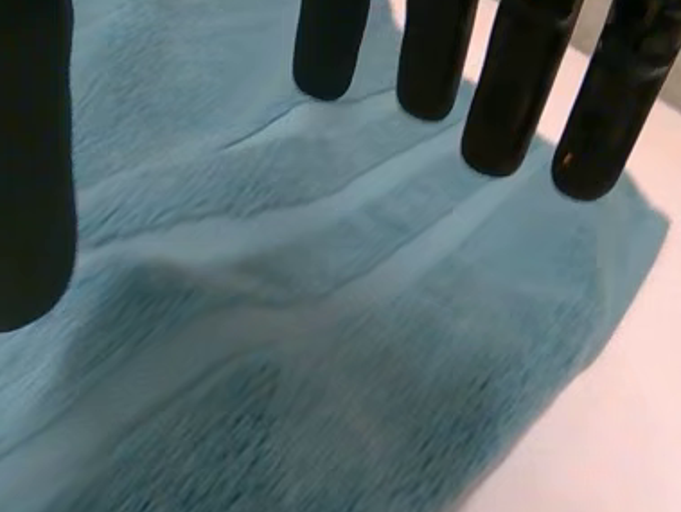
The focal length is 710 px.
closest to lens, pixel (631, 433) or pixel (638, 308):
pixel (631, 433)
Euclidean distance pixel (642, 387) to pixel (672, 234):
7 inches
pixel (592, 383) depth from viewpoint:
11 inches
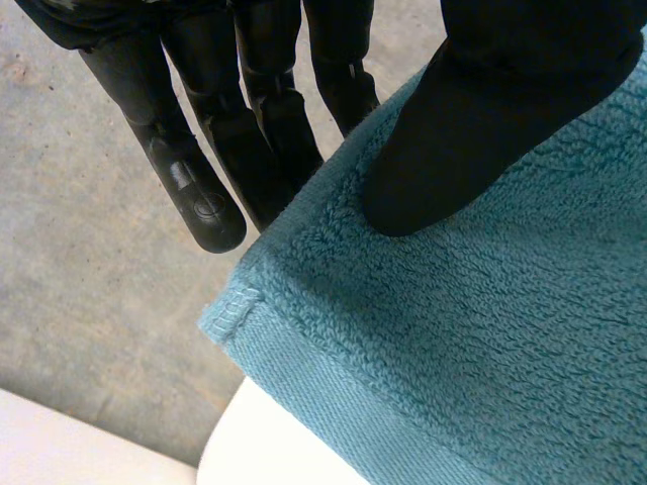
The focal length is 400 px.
closest to lens, pixel (420, 27) or pixel (100, 351):
pixel (100, 351)
Euclidean distance pixel (100, 351) to pixel (86, 336):
1 inch
pixel (103, 235) depth from viewpoint:
19 inches
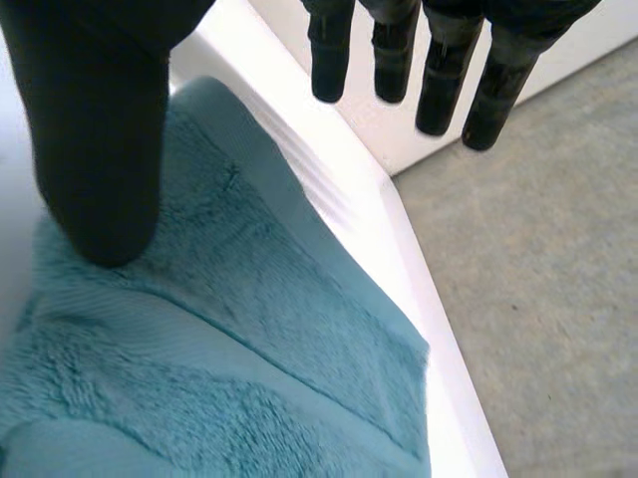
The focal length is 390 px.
closest to lens, pixel (412, 152) or pixel (272, 24):
pixel (272, 24)
Euclidean distance pixel (453, 313) to pixel (291, 61):
19 inches
pixel (601, 88) depth from viewpoint:
26 inches
